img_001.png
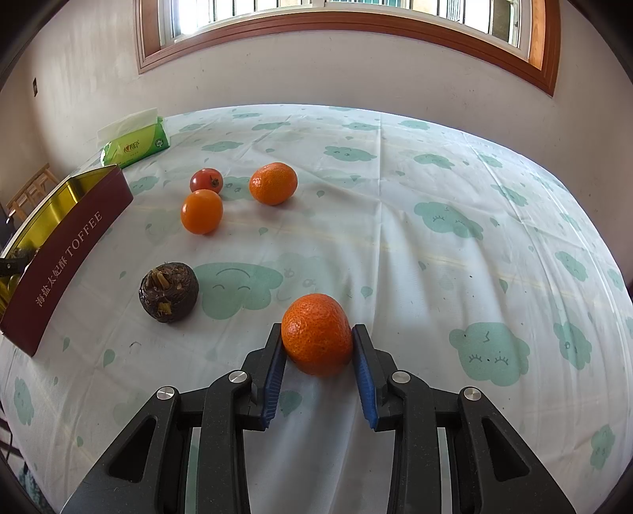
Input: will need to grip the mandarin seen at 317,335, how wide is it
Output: Best guess: 29 millimeters.
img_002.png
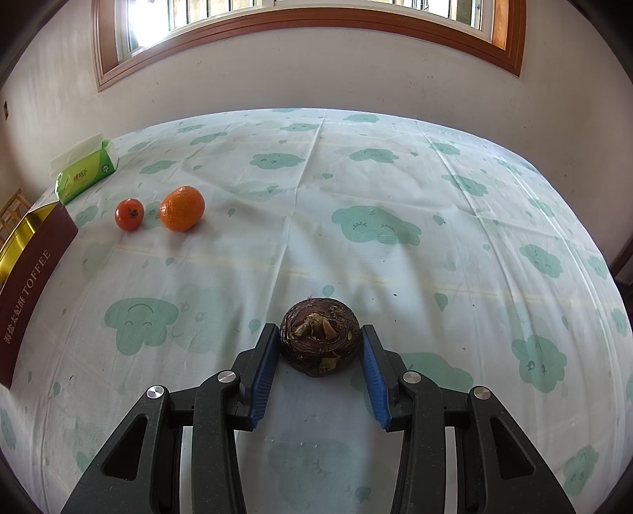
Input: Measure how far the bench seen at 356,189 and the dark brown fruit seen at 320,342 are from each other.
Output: Best guess: 160 millimeters.
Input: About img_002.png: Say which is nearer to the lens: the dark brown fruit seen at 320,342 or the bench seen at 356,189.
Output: The dark brown fruit is closer.
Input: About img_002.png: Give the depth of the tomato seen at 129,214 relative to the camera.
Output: About 173 millimeters from the camera.
